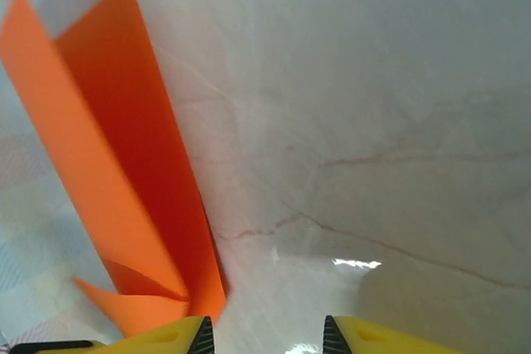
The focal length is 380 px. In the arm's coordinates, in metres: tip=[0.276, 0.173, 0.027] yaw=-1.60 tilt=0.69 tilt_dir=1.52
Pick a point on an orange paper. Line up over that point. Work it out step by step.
Orange paper: pixel (89, 86)
Going straight down, the gripper lands at: (308, 297)
Error right in the image ≈ -0.092 m
Error up in the image ≈ 0.049 m
Image right, in the arm's axes = (cos(yaw), sin(yaw)) = (cos(-1.60), sin(-1.60)) = (-0.029, -1.000)
Image up, in the arm's axes = (-sin(yaw), cos(yaw)) = (1.000, -0.029)
Move = error right × image right + error up × image up = -0.092 × (-0.029, -1.000) + 0.049 × (1.000, -0.029) = (0.052, 0.091) m
Target = tip + move = (0.276, 0.173) + (0.052, 0.091) = (0.328, 0.264) m
Distance to move = √(0.052² + 0.091²) = 0.105 m
Already lined up (within 0.02 m)? 0.105 ≥ 0.02, so no
